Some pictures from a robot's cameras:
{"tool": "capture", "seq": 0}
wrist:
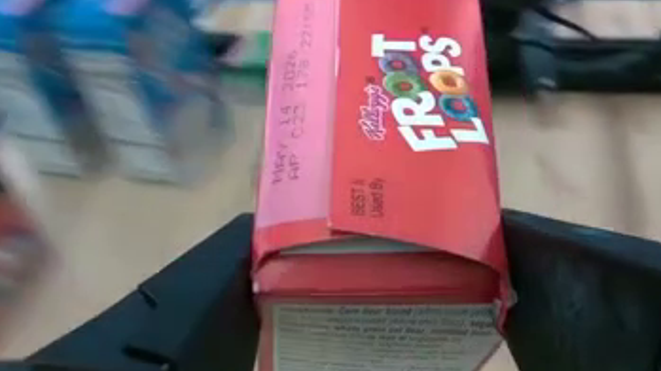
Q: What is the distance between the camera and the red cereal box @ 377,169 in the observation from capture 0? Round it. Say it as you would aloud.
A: ten centimetres
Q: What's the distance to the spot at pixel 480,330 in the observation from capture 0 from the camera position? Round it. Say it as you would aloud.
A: ten centimetres
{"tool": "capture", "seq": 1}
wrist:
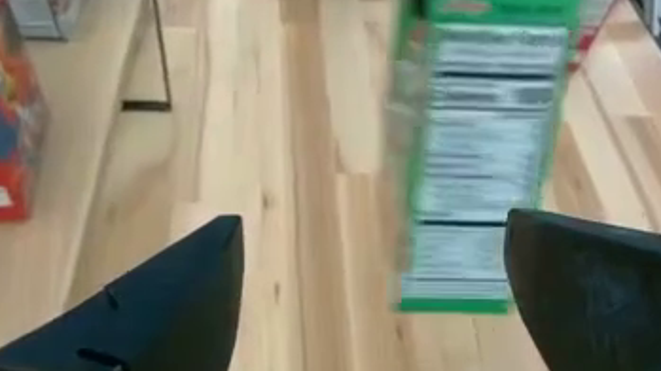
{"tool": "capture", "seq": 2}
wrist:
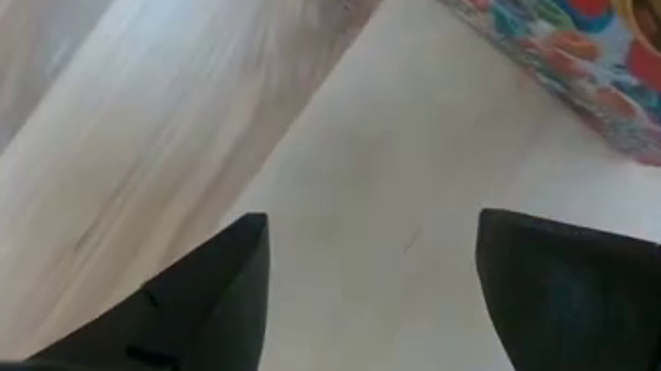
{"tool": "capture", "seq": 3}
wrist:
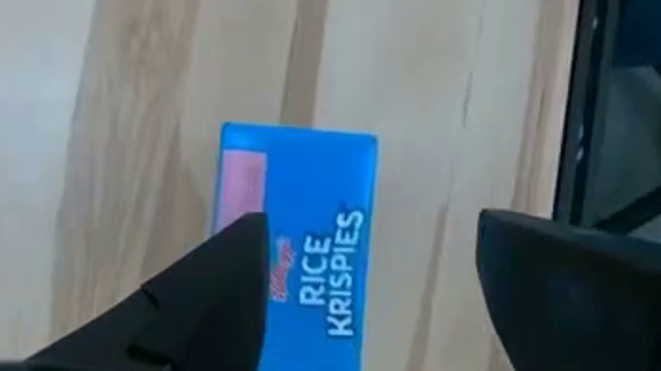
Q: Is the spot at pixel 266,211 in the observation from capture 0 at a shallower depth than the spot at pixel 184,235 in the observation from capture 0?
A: yes
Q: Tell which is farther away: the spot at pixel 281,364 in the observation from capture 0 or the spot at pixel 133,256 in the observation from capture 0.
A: the spot at pixel 133,256 in the observation from capture 0
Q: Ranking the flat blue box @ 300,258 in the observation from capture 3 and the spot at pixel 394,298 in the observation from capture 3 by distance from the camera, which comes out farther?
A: the spot at pixel 394,298 in the observation from capture 3
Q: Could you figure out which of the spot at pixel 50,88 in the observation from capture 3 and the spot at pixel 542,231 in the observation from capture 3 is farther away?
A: the spot at pixel 50,88 in the observation from capture 3
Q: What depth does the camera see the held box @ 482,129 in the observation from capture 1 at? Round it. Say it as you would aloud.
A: twenty-one centimetres
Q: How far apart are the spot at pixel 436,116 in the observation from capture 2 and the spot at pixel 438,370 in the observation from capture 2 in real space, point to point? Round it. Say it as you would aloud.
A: five centimetres
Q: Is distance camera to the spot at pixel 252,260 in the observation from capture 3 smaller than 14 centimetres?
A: yes
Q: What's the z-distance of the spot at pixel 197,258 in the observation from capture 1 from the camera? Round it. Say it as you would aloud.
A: nine centimetres
